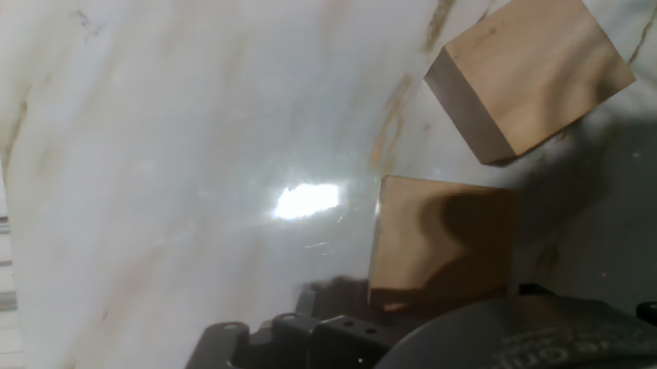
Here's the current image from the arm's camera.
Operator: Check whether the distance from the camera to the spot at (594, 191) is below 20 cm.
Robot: No
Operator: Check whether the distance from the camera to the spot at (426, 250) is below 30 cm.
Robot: Yes
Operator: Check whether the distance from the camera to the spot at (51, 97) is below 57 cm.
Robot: Yes
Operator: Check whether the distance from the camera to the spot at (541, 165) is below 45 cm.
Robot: Yes
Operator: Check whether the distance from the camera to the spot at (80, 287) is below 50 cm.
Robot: Yes
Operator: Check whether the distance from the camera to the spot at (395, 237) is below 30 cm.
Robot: Yes
